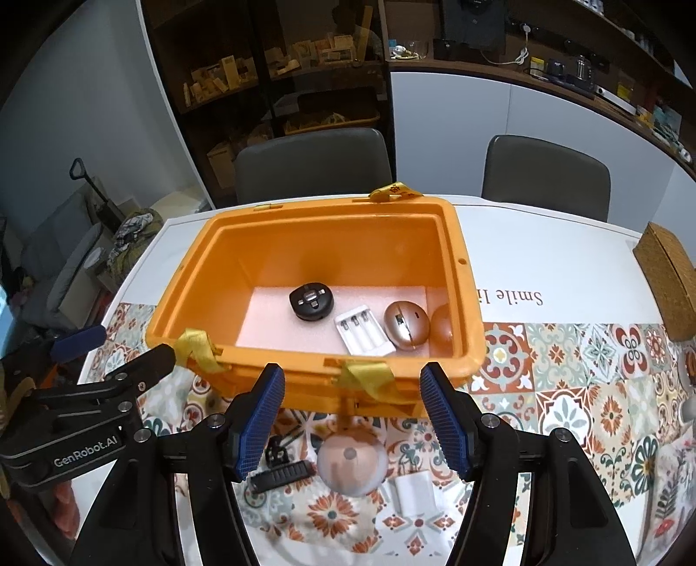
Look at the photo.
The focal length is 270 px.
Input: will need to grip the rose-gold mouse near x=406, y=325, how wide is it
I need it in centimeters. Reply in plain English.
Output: To fit around the rose-gold mouse near x=406, y=325, the fingers should spread 5.1 cm.
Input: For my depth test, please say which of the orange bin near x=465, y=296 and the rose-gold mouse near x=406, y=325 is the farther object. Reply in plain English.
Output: Of the pair the orange bin near x=465, y=296 and the rose-gold mouse near x=406, y=325, the one farther out is the rose-gold mouse.
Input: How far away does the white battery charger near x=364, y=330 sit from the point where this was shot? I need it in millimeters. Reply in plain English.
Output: The z-distance from the camera to the white battery charger near x=364, y=330 is 323 mm.
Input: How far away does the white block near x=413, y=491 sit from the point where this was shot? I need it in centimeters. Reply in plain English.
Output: From the viewpoint of this photo, the white block near x=413, y=491 is 20.8 cm away.
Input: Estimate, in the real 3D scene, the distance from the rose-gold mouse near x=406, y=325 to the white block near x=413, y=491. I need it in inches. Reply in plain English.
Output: The rose-gold mouse near x=406, y=325 and the white block near x=413, y=491 sit about 7.1 in from each other.
